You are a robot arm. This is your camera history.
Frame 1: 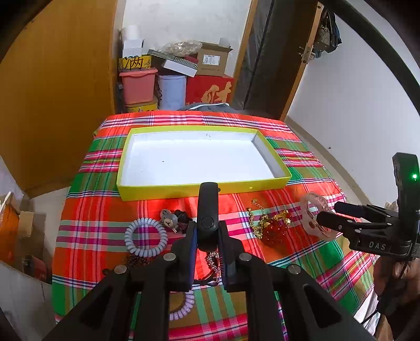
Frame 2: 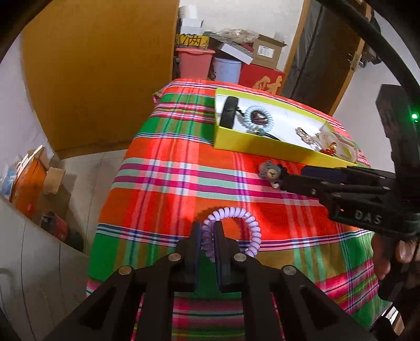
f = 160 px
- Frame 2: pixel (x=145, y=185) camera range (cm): 16
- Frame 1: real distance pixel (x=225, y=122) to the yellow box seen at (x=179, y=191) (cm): 28
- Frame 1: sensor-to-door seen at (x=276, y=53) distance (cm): 130
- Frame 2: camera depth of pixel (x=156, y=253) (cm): 12
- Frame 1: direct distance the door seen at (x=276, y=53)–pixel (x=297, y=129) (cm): 101
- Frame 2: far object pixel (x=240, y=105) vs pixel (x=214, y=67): pixel (x=214, y=67)
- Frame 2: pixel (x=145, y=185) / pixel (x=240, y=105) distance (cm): 25
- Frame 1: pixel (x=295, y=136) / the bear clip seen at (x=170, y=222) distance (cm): 47
